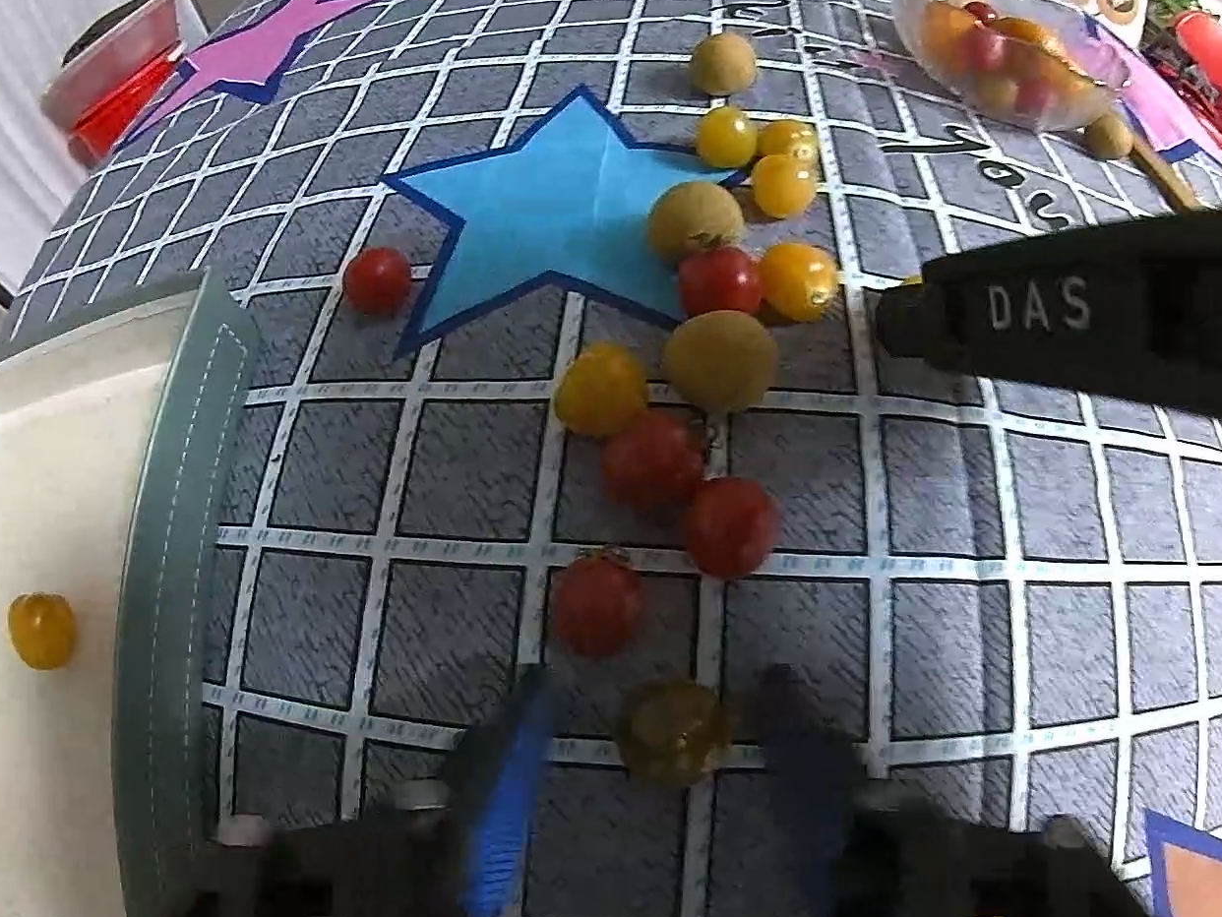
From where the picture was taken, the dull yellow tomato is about 11cm away.
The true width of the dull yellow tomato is 2cm.
